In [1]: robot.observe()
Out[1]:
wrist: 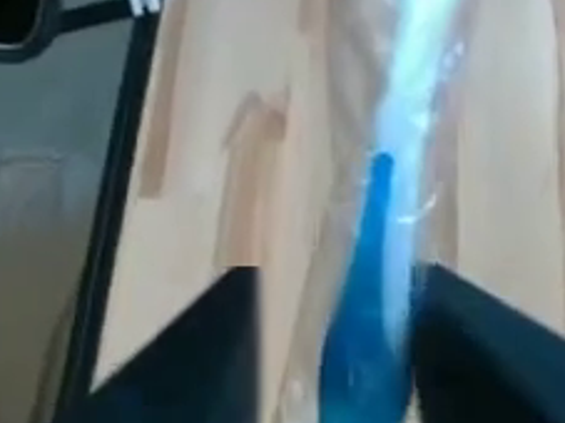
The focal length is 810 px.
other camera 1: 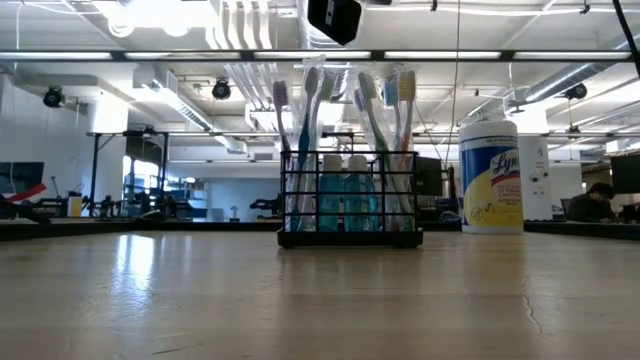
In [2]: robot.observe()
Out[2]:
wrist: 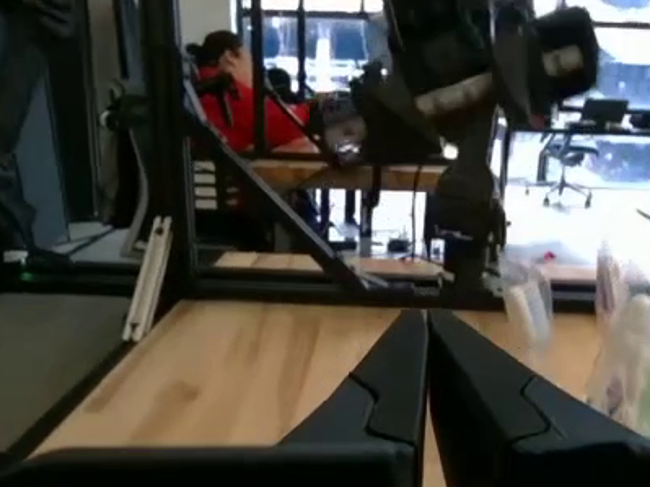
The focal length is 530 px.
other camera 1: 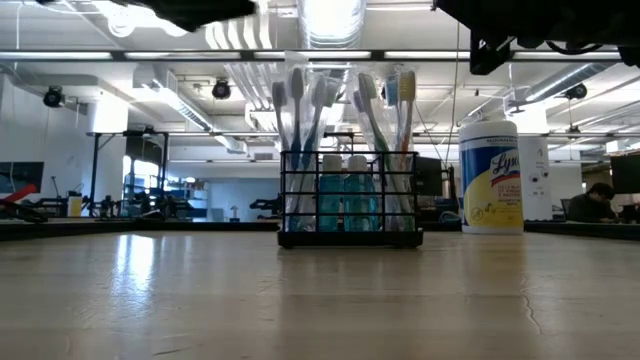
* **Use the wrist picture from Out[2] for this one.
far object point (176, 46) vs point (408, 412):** Point (176, 46).
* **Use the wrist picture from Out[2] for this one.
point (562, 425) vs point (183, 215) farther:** Point (183, 215).
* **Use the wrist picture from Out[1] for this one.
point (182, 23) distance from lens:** 48 centimetres.
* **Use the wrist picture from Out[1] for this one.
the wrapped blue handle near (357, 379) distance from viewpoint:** 9 centimetres.
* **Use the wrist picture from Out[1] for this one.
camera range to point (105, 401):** 7 centimetres.
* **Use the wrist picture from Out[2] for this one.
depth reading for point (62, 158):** 346 centimetres.
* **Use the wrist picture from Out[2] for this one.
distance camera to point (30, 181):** 315 centimetres.
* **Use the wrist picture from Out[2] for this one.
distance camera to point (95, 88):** 367 centimetres.
